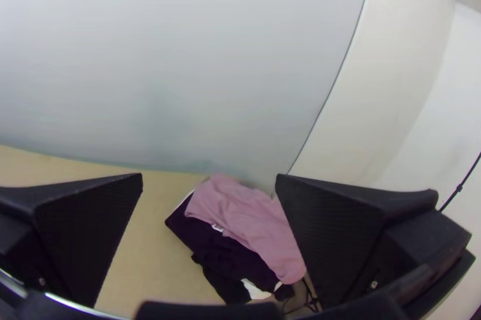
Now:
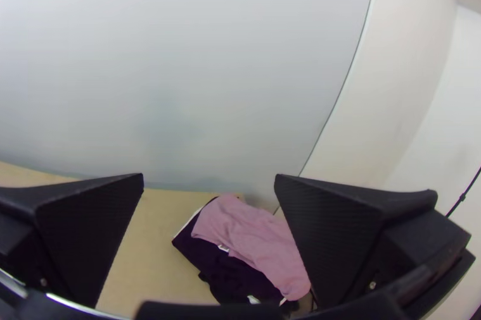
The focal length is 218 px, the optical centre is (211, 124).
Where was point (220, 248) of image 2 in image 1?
[214, 228]
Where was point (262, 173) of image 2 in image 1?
[256, 159]
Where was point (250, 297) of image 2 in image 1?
[244, 281]
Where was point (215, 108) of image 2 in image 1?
[211, 89]
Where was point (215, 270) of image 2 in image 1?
[208, 251]
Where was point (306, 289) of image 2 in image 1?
[301, 272]
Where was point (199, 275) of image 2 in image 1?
[192, 256]
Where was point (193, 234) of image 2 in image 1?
[187, 213]
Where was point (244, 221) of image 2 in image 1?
[238, 200]
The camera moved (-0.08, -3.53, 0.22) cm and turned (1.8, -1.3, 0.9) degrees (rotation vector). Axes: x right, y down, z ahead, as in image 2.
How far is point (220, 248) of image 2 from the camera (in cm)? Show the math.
Match in image 1: (214, 228)
Lens distortion: too large to triangulate
Depth by eye ≈ 41.4 cm
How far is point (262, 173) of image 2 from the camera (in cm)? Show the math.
Match in image 1: (256, 159)
Lens distortion: small
Without the rotation = (256, 159) rotated by (-1.8, 1.3, -0.9) degrees = (262, 165)
Shift in y = 165 − 173 = -8 px, too small to triangulate
Depth by eye ≈ 77.4 cm
